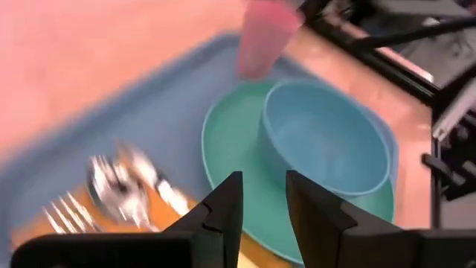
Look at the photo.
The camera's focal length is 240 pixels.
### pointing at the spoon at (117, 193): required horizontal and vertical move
It needs 12.5 cm left and 7.0 cm down.

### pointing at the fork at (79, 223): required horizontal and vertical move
It needs 14.7 cm left and 8.3 cm down.

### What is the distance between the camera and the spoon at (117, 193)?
22.4 cm from the camera.

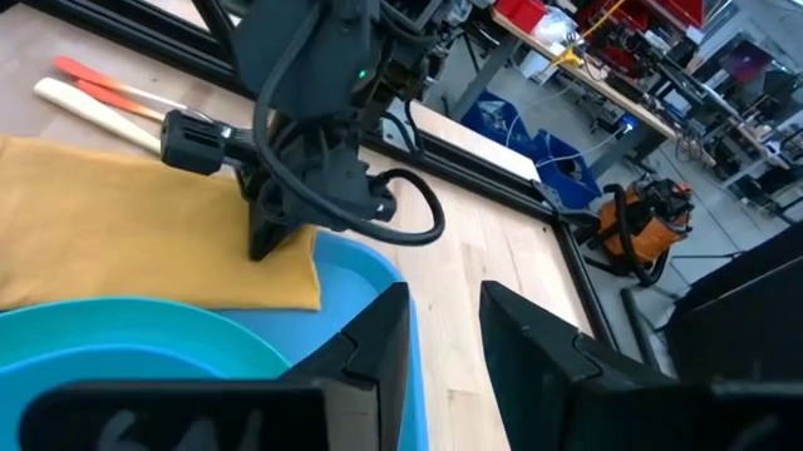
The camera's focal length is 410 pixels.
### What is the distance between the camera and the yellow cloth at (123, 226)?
30.3 cm from the camera.

